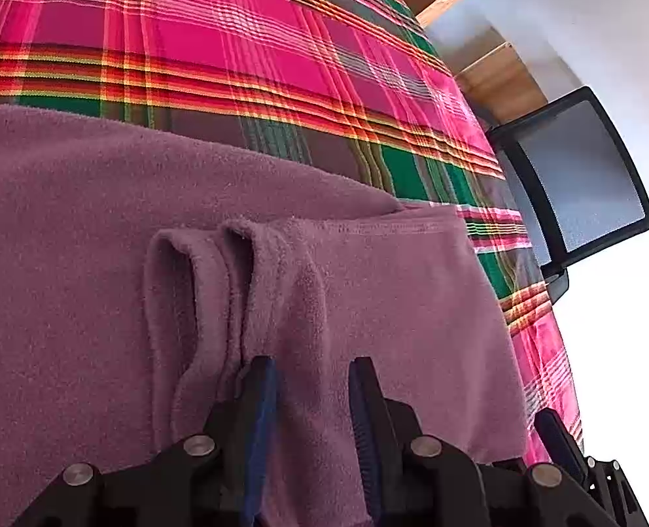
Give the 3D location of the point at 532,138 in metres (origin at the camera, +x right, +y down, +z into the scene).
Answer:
(0.596, -0.355, 0.998)

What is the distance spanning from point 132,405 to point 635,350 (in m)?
1.221

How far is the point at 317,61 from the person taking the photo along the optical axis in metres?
0.238

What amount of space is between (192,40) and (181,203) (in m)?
0.108

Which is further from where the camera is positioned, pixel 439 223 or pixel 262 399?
pixel 439 223

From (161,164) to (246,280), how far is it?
46 millimetres

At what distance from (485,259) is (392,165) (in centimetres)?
10.7

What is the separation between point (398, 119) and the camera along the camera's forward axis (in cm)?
27.6

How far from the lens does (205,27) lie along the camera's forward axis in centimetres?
18.1

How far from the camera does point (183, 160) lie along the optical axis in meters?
0.122

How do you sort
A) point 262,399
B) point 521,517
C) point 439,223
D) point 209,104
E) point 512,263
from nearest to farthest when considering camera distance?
point 521,517, point 262,399, point 209,104, point 439,223, point 512,263

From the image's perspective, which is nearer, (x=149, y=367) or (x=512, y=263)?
(x=149, y=367)

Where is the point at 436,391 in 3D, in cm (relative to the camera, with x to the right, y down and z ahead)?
(4.7, 5.4, 15.8)

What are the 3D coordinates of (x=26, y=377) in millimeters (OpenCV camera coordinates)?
(-77, 30, 79)

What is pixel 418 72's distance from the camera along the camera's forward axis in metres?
0.344

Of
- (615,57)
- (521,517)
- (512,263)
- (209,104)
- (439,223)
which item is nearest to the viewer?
(521,517)

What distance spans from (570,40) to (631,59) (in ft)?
0.688

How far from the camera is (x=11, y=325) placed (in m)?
0.080

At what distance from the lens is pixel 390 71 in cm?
30.6

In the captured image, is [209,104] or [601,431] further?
[601,431]

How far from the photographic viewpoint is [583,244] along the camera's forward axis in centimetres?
91.4

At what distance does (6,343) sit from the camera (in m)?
0.078

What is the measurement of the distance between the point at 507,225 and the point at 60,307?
0.350m
